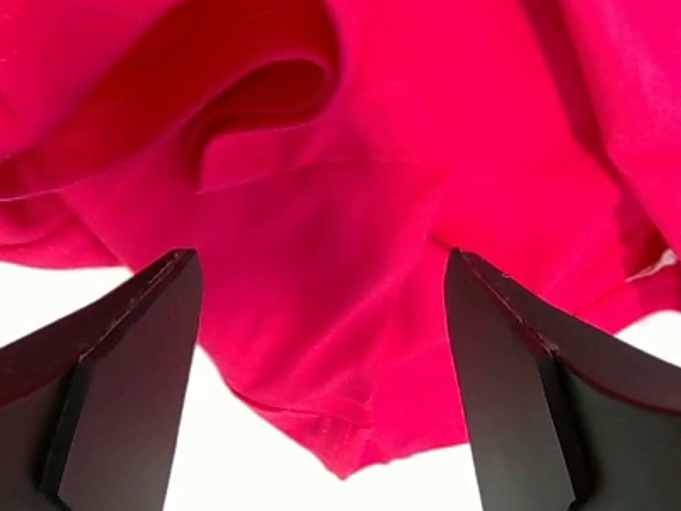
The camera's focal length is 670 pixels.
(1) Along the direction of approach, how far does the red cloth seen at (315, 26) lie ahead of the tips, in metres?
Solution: 0.044 m.
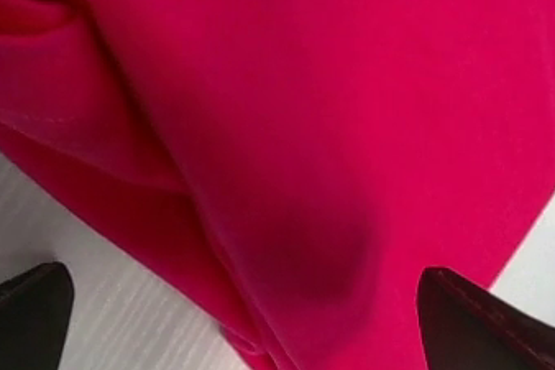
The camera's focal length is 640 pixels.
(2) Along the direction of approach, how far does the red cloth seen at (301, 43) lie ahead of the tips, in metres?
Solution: 0.023 m.
